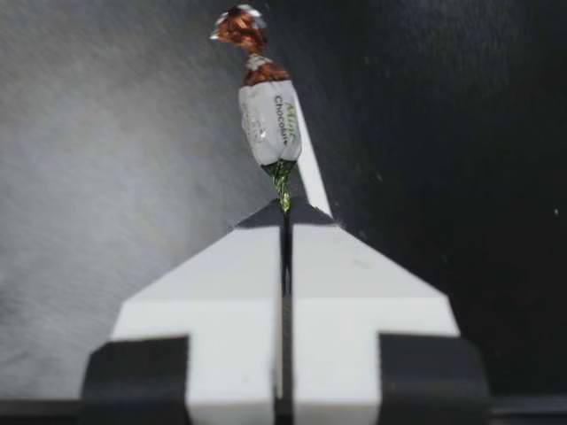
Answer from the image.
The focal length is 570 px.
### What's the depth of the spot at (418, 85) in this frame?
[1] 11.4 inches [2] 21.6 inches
1

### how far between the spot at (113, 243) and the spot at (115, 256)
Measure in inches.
0.3 inches

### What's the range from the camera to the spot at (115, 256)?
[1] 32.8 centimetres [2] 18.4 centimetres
1

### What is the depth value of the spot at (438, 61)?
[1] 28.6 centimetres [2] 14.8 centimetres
1

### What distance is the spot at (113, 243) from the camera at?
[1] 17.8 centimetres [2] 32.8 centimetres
2

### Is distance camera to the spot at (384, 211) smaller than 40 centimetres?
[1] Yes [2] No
1

